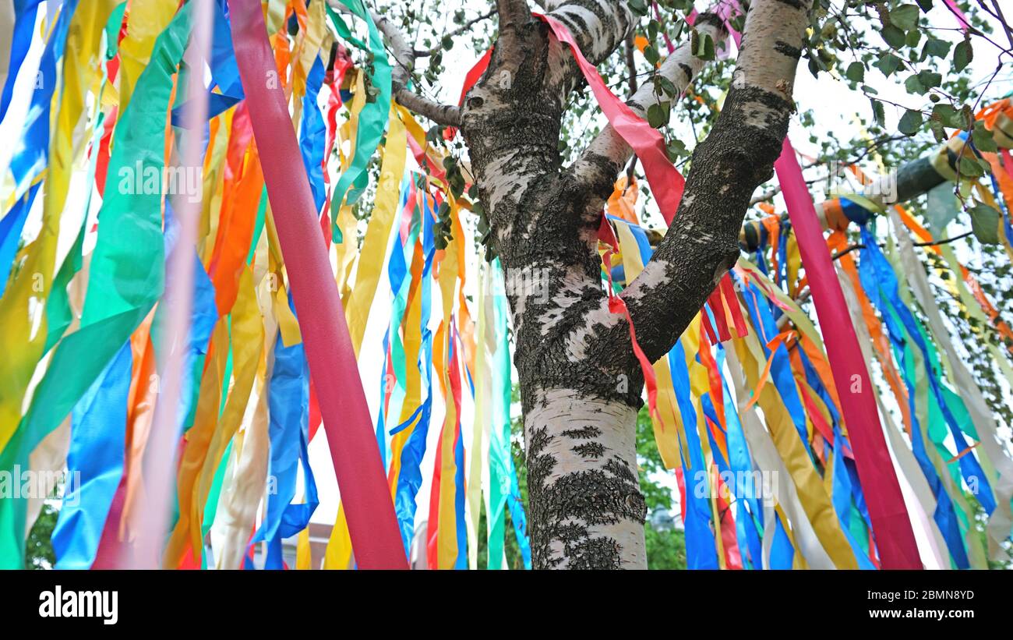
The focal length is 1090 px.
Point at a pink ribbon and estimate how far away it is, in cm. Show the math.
Pixel: (850, 375)
Edge pixels: (786, 138), (905, 566)
Apparent span = √((905 - 786)² + (566 - 138)²) = 444 px
Real span ≈ 59.1 cm
Distance = focal length · real span / apparent span = 1090 · 59.1 / 444 = 145.1 cm
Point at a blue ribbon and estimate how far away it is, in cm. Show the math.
Pixel: (93, 464)
Edge pixels: (71, 568), (128, 341)
Apparent span = √((128 - 71)² + (568 - 341)²) = 234 px
Real span ≈ 25.4 cm
Distance = focal length · real span / apparent span = 1090 · 25.4 / 234 = 118.3 cm
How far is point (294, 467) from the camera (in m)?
1.392
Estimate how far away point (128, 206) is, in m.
1.242
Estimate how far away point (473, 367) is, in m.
2.070
